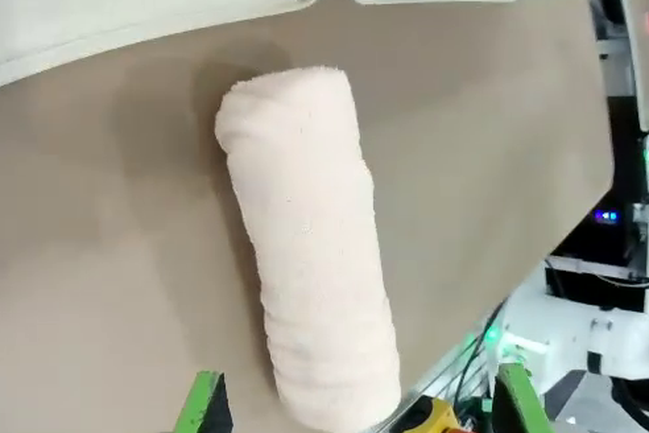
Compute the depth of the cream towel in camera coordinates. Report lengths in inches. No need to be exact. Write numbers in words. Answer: Nine inches
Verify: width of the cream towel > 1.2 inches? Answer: Yes
